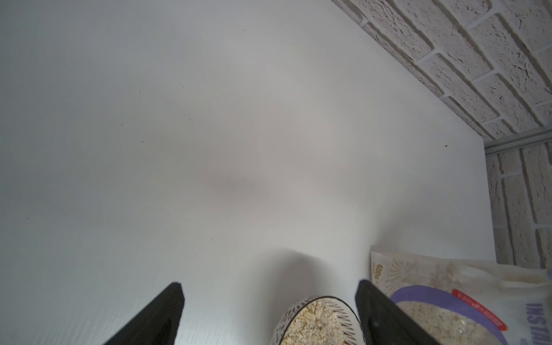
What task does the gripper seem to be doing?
It seems to be picking up or moving a container of grainy food on a white surface.

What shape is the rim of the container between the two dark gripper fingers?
Round

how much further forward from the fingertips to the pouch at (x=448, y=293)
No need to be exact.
8 centimetres

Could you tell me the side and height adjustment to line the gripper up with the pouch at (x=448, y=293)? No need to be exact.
right by 20 centimetres and down by 12 centimetres

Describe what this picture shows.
Two dark gripper fingers are on either side of a round container of pale grainy contents on a white surface, with a printed bag to the right and white brick-patterned walls behind.

